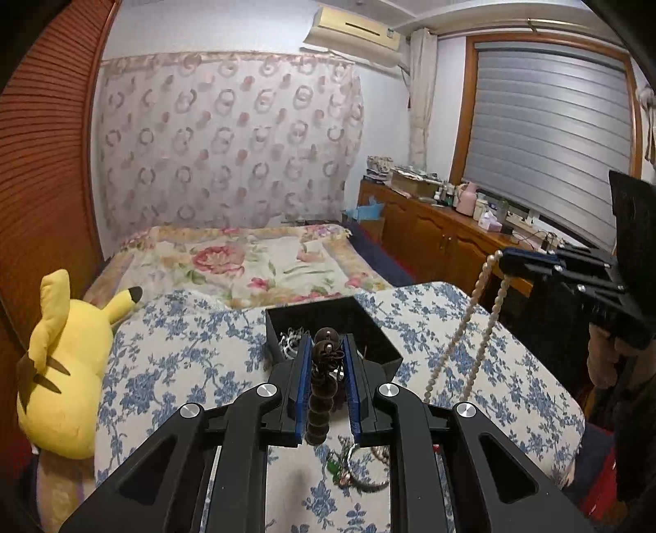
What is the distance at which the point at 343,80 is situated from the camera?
169.9 cm

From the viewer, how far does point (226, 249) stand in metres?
1.18

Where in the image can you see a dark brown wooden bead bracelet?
[322, 393]

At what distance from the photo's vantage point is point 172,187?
64.72 inches

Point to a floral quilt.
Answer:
(246, 262)

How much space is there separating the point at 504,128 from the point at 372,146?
4.142 feet

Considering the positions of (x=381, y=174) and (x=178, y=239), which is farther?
(x=381, y=174)

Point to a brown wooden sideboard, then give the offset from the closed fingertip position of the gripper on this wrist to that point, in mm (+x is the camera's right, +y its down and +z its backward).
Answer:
(443, 233), offset (766, -333, -1397)

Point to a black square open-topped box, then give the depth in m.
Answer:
(369, 328), 0.327 m

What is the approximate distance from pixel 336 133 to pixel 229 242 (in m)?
1.40

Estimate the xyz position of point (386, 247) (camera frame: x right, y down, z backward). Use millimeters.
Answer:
(500, -262, -2081)

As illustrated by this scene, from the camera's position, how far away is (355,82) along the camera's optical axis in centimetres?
173.7

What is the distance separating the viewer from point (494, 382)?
304mm

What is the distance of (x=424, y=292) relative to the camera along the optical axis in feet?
1.64

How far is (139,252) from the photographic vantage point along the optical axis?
3.141ft

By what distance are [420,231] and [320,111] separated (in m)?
1.31

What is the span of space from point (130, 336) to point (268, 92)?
2.04 meters

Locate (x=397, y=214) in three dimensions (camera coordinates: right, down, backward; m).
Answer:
(0.556, -0.511, -1.909)

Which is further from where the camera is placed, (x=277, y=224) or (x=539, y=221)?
(x=277, y=224)

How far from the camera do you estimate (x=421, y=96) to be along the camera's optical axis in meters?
1.71

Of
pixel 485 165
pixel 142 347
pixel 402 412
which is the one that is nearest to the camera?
pixel 402 412
